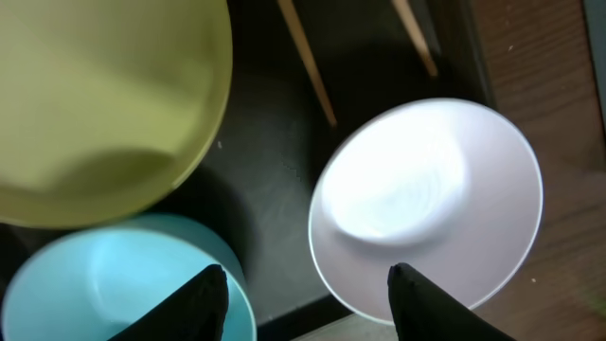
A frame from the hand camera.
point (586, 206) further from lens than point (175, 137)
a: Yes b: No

a: Yes

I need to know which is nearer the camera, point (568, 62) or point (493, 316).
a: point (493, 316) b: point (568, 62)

b: point (568, 62)

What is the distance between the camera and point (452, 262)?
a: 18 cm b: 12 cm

a: 18 cm

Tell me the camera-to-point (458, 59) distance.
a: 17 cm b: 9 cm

a: 17 cm

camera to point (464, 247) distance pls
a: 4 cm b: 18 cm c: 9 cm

b: 18 cm

